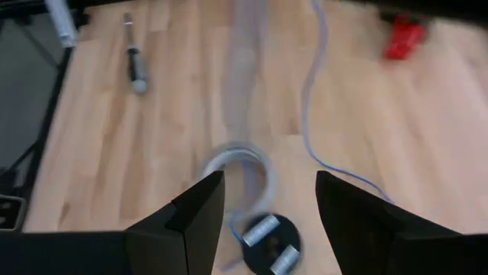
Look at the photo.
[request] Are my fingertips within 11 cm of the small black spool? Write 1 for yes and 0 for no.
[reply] 0
